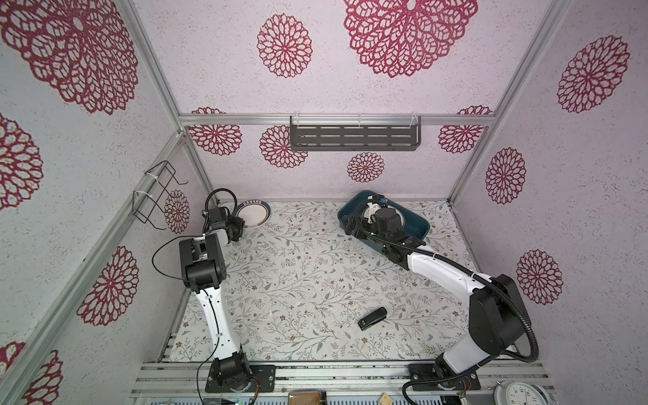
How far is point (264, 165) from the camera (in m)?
1.134
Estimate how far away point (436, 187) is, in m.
1.253
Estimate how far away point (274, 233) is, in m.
1.119
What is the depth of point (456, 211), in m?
1.269
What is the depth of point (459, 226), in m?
1.207
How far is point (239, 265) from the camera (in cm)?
101.5
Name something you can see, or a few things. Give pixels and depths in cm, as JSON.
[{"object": "black stapler", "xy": [381, 312], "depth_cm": 84.8}]
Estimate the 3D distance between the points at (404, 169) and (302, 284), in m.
0.697
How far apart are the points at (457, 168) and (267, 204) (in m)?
0.911
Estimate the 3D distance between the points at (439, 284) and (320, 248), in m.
0.574
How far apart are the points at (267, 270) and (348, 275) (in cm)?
32.3
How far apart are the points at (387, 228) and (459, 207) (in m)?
0.779
